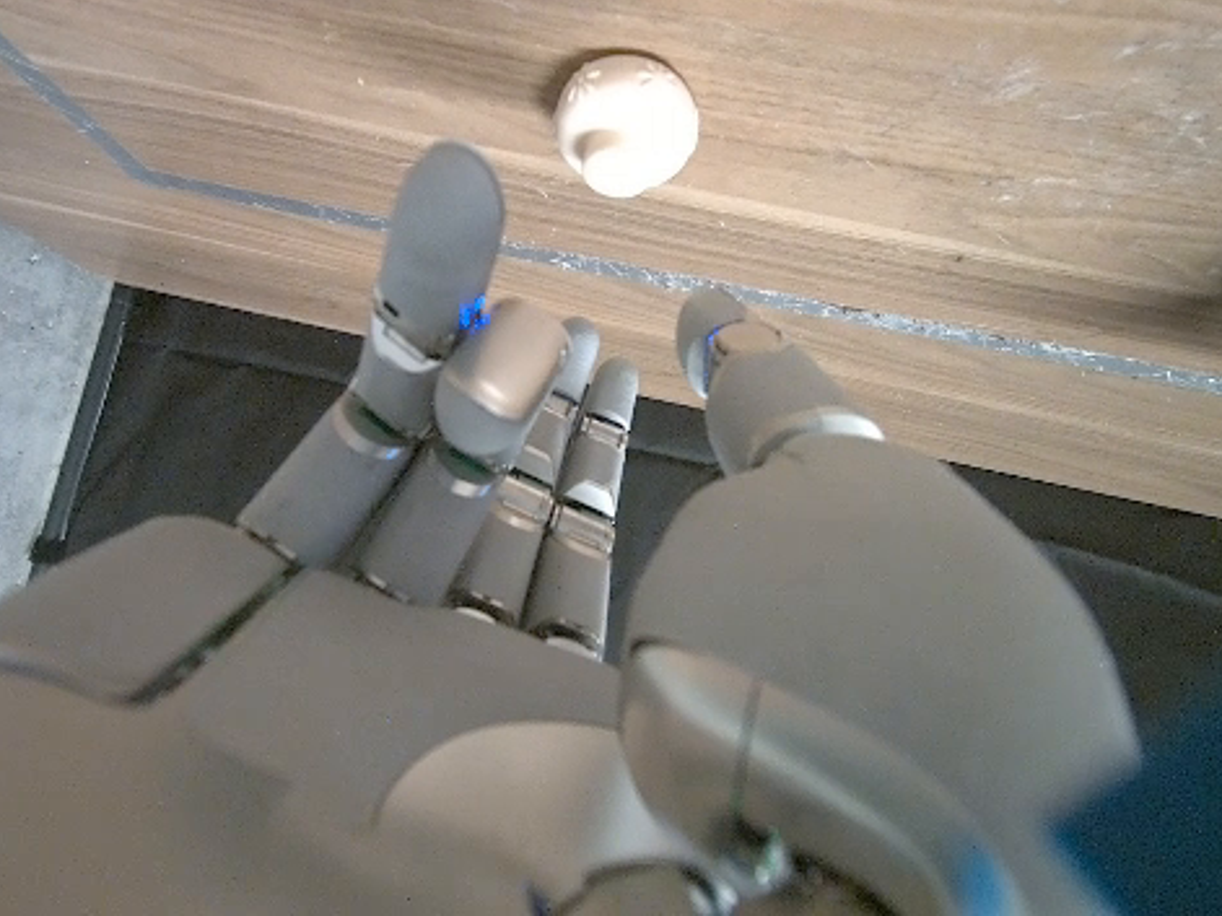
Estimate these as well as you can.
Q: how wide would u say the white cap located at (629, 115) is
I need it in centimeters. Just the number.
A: 4.7
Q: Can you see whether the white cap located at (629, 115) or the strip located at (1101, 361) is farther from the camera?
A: strip
